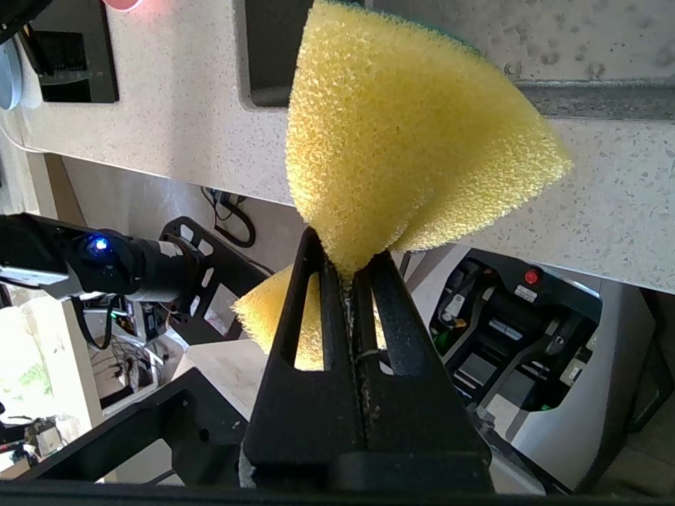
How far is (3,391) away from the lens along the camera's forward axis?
141.8cm

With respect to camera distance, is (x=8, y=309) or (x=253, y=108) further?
(x=8, y=309)

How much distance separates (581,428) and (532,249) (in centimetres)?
84.3

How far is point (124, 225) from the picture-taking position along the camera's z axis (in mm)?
2637

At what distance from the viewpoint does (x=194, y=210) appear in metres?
2.103

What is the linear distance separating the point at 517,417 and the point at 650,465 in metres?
0.367

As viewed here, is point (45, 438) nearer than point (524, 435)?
No

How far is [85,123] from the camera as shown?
2.446ft

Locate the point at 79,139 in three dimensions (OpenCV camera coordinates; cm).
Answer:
(-47.5, -20.9, 78.5)

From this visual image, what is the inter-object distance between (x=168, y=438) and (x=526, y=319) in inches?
35.95

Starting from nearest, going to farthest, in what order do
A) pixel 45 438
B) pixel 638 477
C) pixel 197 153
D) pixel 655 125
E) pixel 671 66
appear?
pixel 655 125
pixel 671 66
pixel 197 153
pixel 638 477
pixel 45 438

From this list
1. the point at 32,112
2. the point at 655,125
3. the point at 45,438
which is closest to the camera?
the point at 655,125

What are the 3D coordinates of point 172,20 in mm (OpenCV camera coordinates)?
(-203, -286, 535)

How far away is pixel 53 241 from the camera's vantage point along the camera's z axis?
18.66 inches

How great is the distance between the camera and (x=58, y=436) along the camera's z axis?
1.601m

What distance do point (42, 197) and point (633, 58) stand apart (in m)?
1.189

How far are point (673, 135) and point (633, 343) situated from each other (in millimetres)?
758

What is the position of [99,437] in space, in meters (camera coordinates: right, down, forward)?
(-0.145, 0.112, 0.262)

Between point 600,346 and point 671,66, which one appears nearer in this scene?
point 671,66

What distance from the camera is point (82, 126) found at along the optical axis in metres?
0.757

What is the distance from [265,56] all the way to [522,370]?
101.4 cm

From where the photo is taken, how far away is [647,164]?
0.287m

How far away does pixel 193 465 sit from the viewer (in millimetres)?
279
